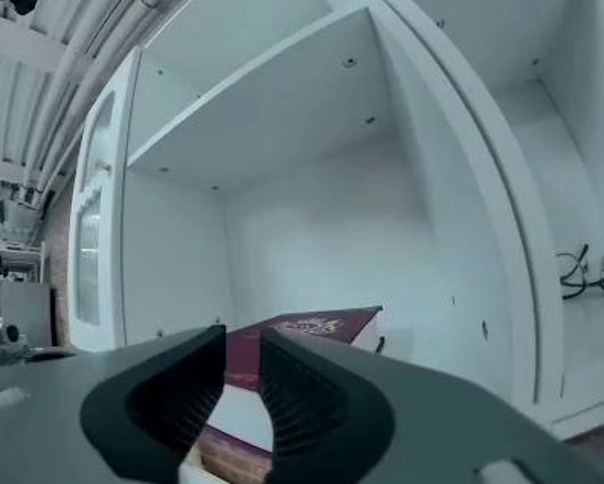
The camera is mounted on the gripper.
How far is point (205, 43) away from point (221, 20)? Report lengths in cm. 6.6cm
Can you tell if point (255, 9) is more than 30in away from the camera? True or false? false
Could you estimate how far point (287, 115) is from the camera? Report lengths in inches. 10.6in
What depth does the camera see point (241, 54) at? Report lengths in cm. 41.1cm
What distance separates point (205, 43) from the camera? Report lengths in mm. 359mm
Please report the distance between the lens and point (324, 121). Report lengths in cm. 29.9cm
